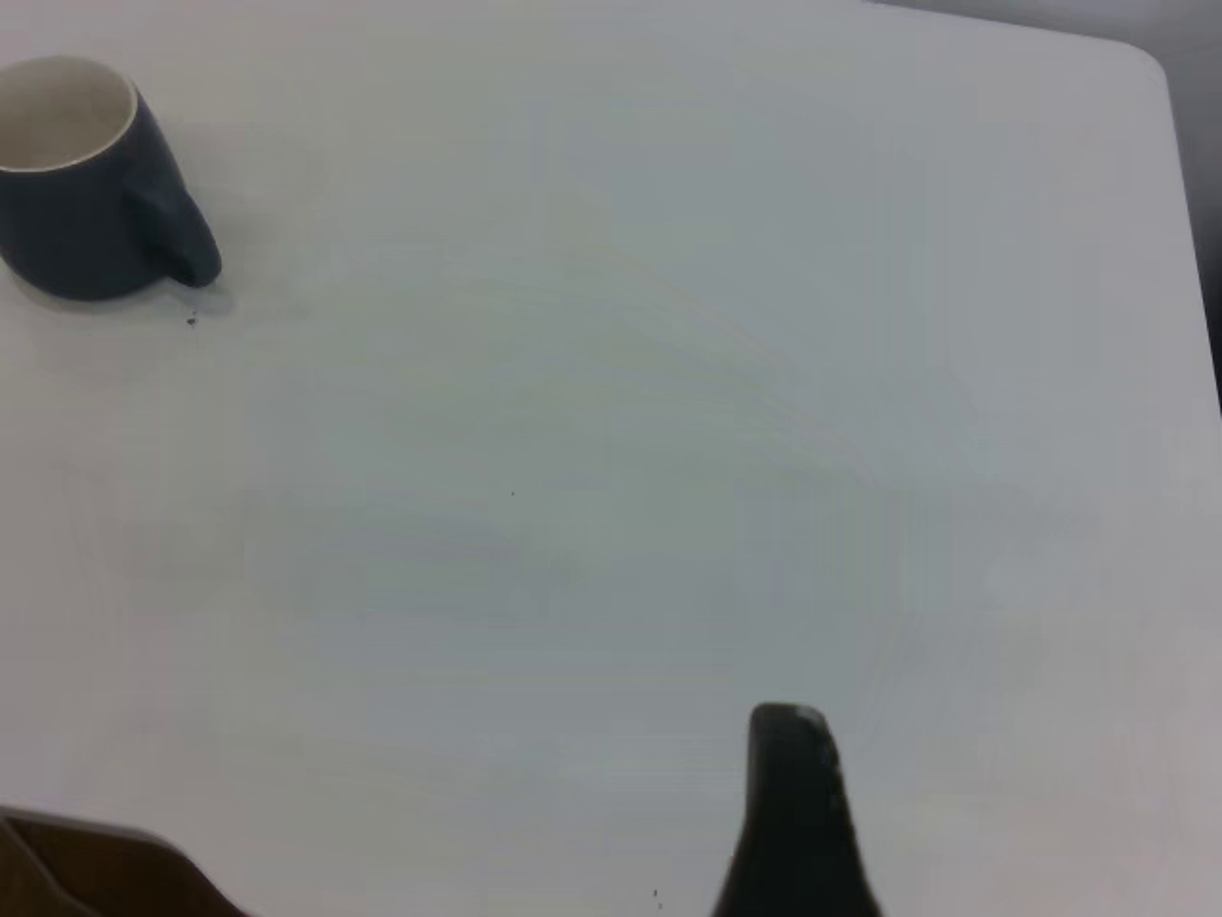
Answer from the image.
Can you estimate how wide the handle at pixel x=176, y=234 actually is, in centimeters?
around 2.8 cm
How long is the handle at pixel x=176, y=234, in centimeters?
around 5.9 cm
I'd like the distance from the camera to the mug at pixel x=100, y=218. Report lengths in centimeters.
around 53.3 cm
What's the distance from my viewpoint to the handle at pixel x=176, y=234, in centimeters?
around 55.0 cm
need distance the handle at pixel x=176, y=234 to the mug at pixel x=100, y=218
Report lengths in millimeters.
around 33 mm
